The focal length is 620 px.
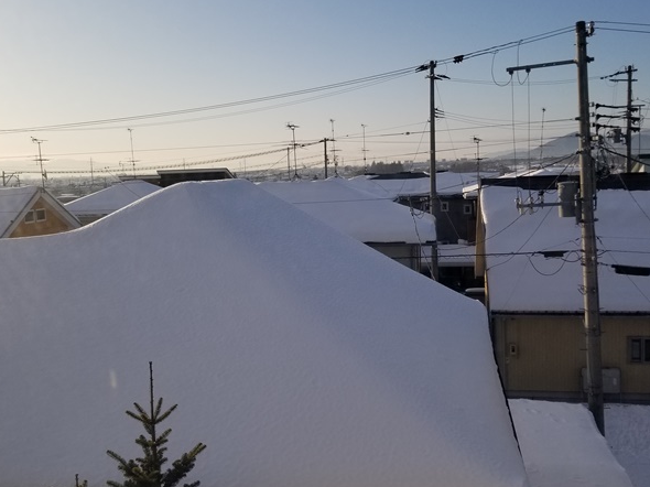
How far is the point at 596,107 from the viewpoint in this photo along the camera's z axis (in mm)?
13012

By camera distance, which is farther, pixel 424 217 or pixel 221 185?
pixel 424 217

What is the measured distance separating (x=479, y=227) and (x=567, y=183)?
1023 cm

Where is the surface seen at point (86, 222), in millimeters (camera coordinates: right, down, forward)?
(-11159, -1010, 28641)

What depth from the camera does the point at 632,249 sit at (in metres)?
15.4

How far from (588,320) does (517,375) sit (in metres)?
5.23

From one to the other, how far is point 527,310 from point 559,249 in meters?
2.41

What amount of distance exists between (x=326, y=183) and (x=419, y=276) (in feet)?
62.0

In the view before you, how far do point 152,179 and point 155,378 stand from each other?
34.4 m

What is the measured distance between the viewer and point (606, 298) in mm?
14152

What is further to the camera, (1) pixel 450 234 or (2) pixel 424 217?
(1) pixel 450 234

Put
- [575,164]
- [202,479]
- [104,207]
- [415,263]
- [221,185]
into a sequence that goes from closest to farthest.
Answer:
1. [202,479]
2. [221,185]
3. [575,164]
4. [415,263]
5. [104,207]

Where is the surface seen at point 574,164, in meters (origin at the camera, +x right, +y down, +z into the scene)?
(5.75, -1.83, 14.61)

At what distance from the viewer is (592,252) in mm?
9609

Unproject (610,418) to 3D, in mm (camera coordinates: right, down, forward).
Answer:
(5828, 3561, 13063)

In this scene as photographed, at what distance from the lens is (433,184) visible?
1927cm

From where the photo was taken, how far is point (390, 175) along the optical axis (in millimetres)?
47006

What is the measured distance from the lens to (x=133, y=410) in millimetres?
5300

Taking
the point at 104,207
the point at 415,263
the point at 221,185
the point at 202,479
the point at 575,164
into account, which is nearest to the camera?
the point at 202,479

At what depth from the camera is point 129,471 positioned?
3.98 metres

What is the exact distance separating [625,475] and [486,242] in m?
10.2

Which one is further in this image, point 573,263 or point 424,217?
point 424,217

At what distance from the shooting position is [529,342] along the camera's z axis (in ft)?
47.3
